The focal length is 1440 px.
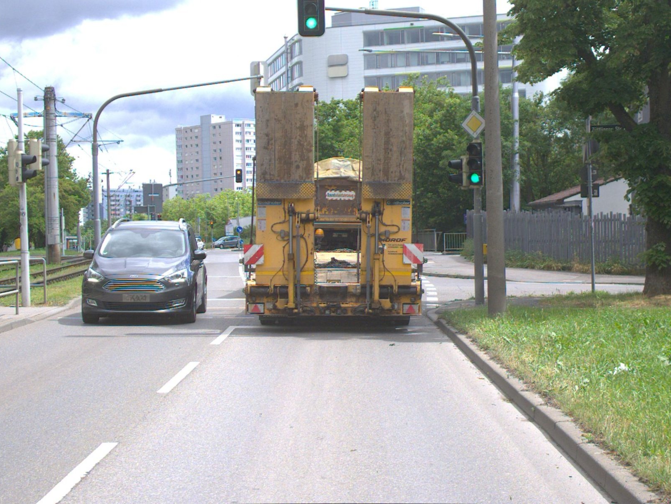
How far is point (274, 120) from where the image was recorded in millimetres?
19892

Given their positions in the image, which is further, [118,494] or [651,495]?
[118,494]

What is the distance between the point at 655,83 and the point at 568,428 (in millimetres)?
18171

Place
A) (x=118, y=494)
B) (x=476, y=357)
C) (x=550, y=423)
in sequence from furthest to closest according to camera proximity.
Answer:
1. (x=476, y=357)
2. (x=550, y=423)
3. (x=118, y=494)

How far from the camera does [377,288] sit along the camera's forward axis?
20.2 m

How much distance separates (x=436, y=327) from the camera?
872 inches

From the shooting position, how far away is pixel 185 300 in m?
22.9

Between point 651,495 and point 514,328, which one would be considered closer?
point 651,495

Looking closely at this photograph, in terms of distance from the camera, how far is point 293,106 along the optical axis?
1989 centimetres

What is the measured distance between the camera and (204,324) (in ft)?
73.6

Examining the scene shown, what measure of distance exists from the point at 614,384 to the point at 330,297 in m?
9.25

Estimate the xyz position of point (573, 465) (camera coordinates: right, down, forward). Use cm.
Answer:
(156, 139, 942)

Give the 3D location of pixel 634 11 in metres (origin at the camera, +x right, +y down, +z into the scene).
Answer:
(5.46, -4.35, 26.18)

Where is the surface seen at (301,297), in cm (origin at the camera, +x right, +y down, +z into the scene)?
(-47, 63, 1999)

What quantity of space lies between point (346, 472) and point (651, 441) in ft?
6.32

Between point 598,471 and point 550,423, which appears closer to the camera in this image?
point 598,471

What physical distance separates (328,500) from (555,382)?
4.64 meters

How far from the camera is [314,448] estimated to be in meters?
10.1

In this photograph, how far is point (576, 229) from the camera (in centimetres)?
4848

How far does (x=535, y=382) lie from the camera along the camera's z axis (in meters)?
13.0

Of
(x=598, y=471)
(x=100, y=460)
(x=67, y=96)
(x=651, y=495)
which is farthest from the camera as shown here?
(x=67, y=96)

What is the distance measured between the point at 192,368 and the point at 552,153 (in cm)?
6127

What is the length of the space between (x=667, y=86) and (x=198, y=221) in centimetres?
861
